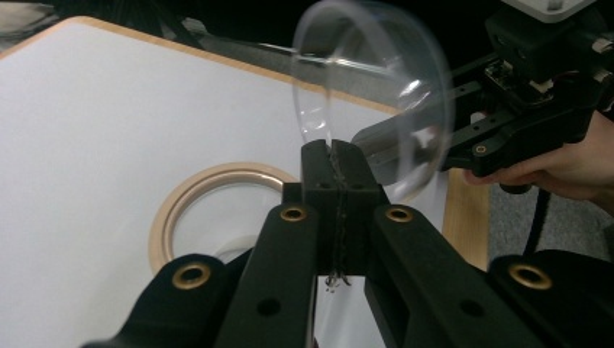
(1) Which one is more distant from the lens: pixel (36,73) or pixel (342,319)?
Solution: Pixel (36,73) is the more distant one.
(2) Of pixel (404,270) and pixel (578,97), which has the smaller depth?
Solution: It looks like pixel (404,270) is nearer.
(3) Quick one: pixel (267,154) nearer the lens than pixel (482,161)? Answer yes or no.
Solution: no
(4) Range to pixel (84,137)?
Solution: Maybe 297 millimetres.
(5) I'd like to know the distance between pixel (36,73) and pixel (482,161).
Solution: Approximately 450 millimetres.
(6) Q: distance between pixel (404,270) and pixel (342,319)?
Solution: That's roughly 174 millimetres.
